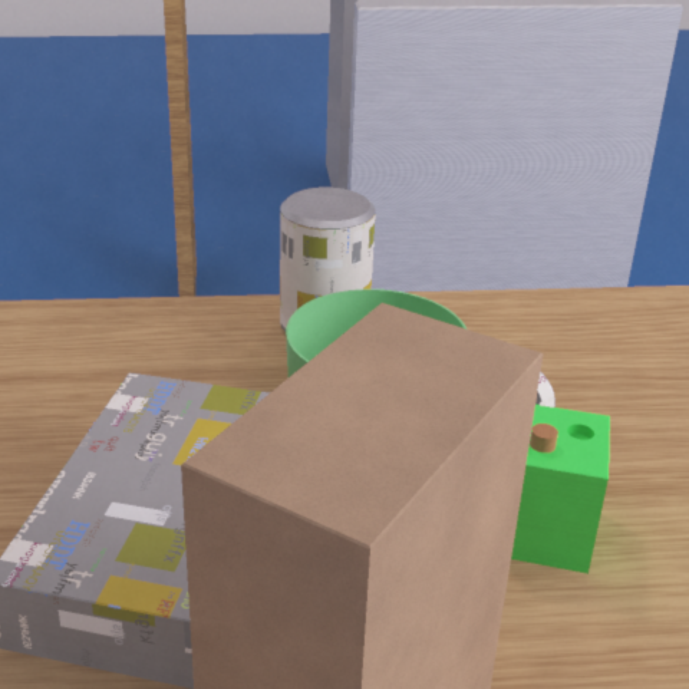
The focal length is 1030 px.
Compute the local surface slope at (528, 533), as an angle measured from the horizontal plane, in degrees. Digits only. 90
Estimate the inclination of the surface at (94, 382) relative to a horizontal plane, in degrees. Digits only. 0
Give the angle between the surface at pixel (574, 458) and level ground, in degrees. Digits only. 0
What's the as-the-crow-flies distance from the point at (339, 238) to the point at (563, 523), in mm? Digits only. 284
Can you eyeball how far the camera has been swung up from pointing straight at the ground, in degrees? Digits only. 59
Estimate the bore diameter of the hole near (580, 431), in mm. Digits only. 16
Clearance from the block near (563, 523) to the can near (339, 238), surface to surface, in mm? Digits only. 204
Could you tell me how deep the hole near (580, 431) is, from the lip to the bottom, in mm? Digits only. 7
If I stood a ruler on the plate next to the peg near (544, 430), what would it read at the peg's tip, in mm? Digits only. 10
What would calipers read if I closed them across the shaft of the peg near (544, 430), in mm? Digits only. 15
